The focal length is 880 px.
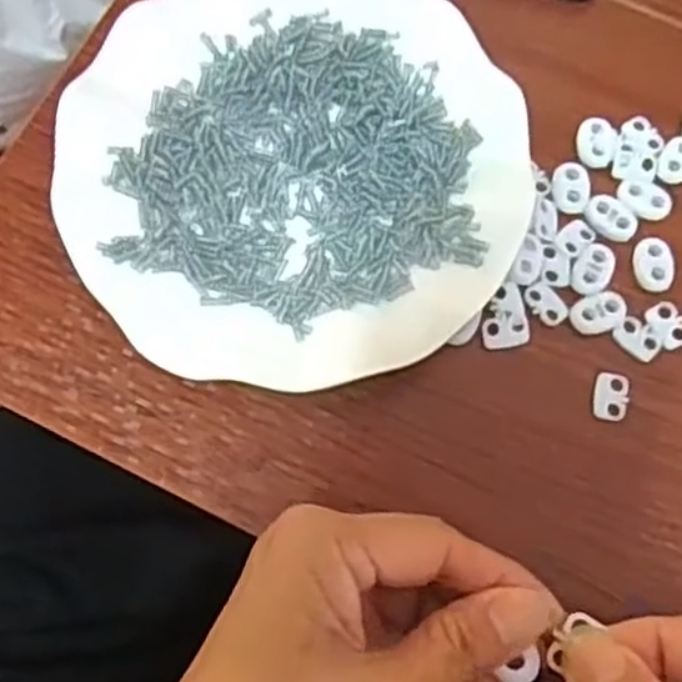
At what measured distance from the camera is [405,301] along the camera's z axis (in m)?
0.34

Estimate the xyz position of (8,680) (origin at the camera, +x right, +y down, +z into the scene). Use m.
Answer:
(-0.155, 0.158, 0.405)

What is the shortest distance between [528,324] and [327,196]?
96 millimetres

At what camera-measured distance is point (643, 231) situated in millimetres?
365

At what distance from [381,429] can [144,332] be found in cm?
9.8

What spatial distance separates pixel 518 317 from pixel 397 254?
5.5cm

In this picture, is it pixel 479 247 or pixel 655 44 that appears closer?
pixel 479 247

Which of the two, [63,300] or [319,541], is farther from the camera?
[63,300]

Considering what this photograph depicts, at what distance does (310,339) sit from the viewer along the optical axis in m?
0.34

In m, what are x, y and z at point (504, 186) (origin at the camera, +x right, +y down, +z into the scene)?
(0.065, -0.062, 0.352)

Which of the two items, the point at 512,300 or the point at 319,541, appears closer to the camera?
the point at 319,541

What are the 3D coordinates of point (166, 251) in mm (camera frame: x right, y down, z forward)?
(-69, -35, 344)

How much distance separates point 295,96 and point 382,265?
3.33 inches

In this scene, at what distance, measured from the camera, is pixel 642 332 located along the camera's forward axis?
1.164 ft

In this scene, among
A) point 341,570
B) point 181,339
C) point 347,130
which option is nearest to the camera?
point 341,570

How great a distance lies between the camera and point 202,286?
34.2 centimetres

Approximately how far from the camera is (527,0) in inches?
15.66

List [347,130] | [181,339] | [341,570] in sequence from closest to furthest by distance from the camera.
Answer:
[341,570] → [181,339] → [347,130]

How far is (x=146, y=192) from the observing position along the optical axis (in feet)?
1.15

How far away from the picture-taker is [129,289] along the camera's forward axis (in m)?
0.33

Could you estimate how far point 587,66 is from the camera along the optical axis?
0.39 meters

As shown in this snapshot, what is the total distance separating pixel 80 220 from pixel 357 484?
5.79 inches

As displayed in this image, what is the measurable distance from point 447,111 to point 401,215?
4.9 centimetres
